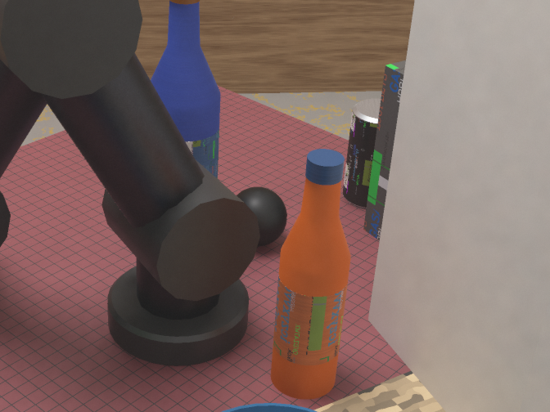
spatial distance the bottle @ (312, 285) to the spot at (248, 198)	25.8 centimeters
the bottle @ (312, 285) depth from viewpoint	76.6 centimeters
larger camera distance the spot at (230, 198) or the spot at (239, 4)	the spot at (239, 4)
farther from lens, the spot at (458, 315) or the spot at (246, 277)	the spot at (246, 277)
the spot at (283, 380) depth	82.8 centimeters
the spot at (248, 198) camera distance	100.5 centimeters
the spot at (263, 224) distance to camera	99.8 centimeters
